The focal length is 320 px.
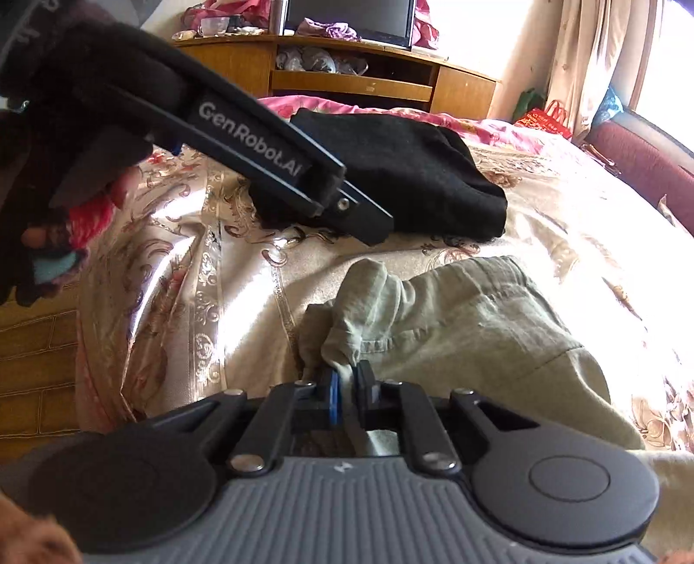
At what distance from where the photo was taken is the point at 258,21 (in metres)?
0.86

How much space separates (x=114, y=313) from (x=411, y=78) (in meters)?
1.34

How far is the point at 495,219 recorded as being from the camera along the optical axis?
0.879 ft

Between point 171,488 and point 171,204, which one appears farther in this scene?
point 171,204

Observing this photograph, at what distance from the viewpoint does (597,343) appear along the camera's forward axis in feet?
0.66

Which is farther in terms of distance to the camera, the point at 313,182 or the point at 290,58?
the point at 290,58

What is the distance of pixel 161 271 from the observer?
7.52 inches

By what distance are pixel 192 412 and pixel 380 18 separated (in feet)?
5.35

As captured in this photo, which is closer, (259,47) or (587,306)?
(587,306)

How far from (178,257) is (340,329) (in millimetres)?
137

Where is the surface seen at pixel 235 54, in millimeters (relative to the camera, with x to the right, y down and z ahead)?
(-343, -754, 781)

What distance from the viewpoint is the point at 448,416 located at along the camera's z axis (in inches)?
3.20

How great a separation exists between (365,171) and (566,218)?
28.7 cm

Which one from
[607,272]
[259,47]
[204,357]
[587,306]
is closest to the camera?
[204,357]

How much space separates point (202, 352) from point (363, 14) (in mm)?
1539

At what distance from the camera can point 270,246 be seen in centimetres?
24.8

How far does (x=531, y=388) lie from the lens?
0.12 metres

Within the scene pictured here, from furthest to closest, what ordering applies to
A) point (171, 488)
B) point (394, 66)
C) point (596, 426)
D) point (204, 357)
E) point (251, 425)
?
point (394, 66) → point (204, 357) → point (596, 426) → point (251, 425) → point (171, 488)

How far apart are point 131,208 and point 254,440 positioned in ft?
0.94

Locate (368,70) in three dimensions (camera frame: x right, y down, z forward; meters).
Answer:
(0.099, -0.876, 1.059)

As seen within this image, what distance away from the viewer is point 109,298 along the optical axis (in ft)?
0.61

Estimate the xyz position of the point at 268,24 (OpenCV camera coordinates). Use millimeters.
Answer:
(-275, -985, 859)

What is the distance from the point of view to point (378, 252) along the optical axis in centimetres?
25.1
